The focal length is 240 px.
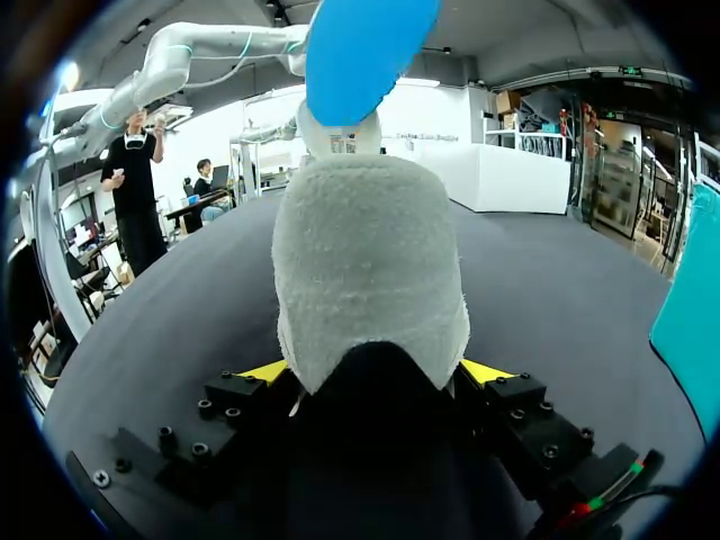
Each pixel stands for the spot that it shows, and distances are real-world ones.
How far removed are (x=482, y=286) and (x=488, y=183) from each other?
0.308 m

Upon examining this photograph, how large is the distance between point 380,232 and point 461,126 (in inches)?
208.82

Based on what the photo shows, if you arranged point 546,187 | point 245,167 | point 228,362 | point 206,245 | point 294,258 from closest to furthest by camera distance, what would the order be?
point 294,258, point 228,362, point 206,245, point 546,187, point 245,167

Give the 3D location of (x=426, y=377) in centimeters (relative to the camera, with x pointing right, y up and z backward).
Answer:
(1.8, -3.5, -7.7)

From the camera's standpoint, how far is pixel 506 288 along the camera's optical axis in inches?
7.91

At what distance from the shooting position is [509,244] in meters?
0.294

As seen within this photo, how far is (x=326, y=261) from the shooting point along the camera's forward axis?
2.54 inches

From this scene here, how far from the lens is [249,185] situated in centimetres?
183.6

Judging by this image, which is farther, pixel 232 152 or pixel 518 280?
pixel 232 152

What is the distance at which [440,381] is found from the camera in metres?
0.081

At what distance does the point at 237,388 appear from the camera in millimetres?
65

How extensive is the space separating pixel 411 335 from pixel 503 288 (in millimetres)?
171

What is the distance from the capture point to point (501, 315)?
169 millimetres

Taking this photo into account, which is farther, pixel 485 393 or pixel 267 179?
pixel 267 179

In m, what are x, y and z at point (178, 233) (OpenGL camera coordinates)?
(-4.256, 0.931, -3.684)

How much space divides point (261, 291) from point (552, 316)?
272 millimetres

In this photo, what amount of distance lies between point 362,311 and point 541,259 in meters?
0.287

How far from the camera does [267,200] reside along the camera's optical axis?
74.3 centimetres

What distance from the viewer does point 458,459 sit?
77 mm

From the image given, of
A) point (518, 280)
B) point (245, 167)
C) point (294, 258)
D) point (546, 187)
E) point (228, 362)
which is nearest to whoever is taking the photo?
point (294, 258)

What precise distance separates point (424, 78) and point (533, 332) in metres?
5.188

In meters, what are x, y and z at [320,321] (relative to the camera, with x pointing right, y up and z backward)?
(-0.017, -0.013, -0.069)

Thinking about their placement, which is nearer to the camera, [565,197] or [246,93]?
[565,197]
